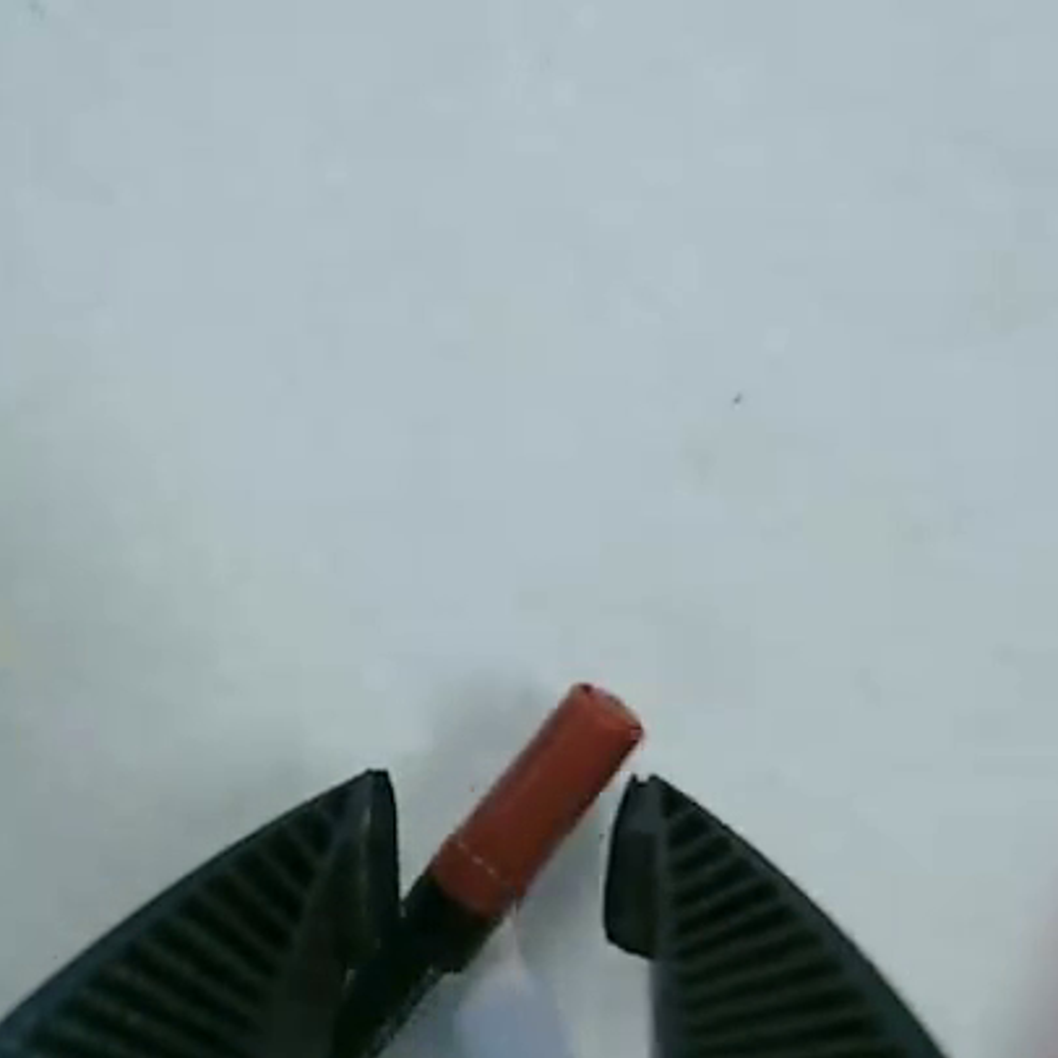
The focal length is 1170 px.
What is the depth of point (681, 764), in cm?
14.8
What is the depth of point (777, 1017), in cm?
8.8
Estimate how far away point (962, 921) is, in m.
0.14
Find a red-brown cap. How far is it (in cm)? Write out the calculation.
Pixel: (493, 858)
Edge pixels: (456, 901), (621, 702)
Apparent span = sqrt((621 - 456)^2 + (901 - 702)^2) = 259 px
Real span ≈ 2.9 cm
Distance from the camera = focal length * real span / apparent span = 1170 * 2.9 / 259 = 13.1 cm
